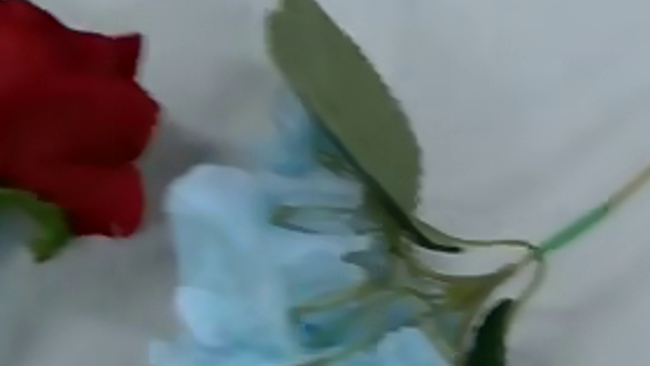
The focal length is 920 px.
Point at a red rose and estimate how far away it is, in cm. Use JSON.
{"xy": [12, 94], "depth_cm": 28.4}
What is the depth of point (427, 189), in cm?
34.2
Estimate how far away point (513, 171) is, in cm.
34.3
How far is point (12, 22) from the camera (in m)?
0.29
